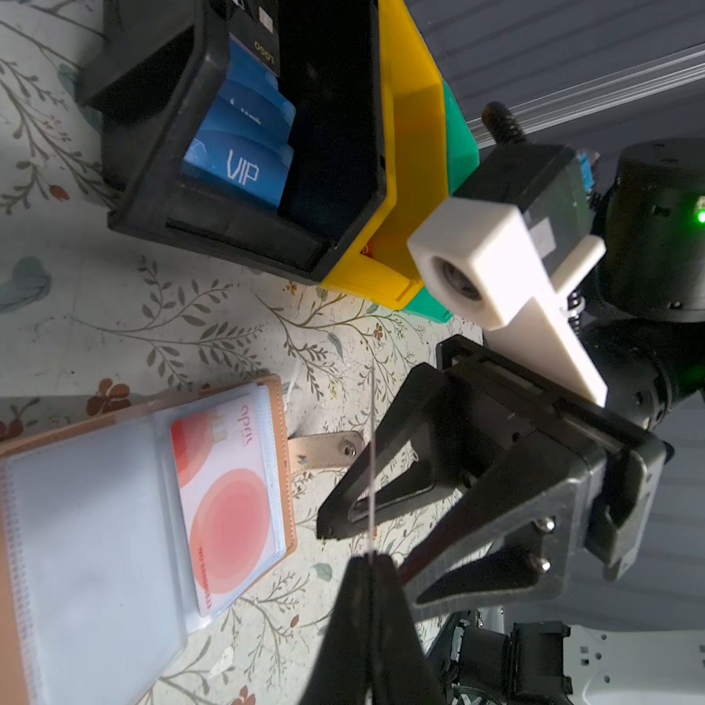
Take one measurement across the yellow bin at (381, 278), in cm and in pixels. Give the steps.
True size ≈ 18.8 cm
Opposite edges: (373, 301), (423, 42)
Apparent size = √((423 - 373)² + (301 - 42)²) = 264 px
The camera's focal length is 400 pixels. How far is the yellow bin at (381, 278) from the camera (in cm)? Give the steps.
Distance = focal length · true size / apparent size = 400 · 18.8 / 264 = 28.5 cm
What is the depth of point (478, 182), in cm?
11.5
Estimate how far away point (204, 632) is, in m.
0.19
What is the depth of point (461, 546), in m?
0.12
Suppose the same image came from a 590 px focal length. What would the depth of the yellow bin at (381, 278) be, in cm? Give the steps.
Distance = focal length · true size / apparent size = 590 · 18.8 / 264 = 42.0 cm
